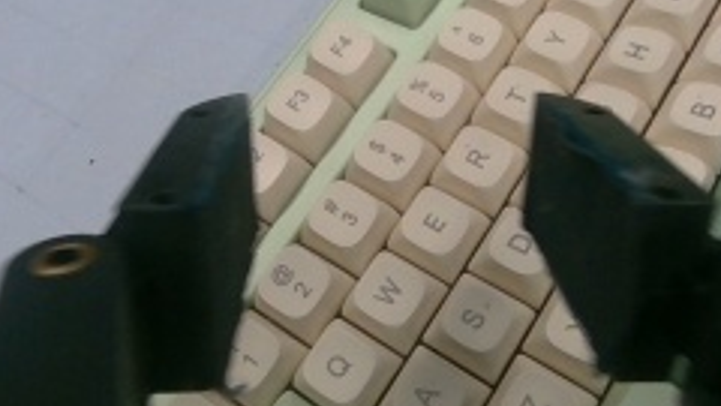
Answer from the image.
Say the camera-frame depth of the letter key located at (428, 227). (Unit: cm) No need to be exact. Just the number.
15
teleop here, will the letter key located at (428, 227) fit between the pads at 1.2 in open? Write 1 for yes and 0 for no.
1
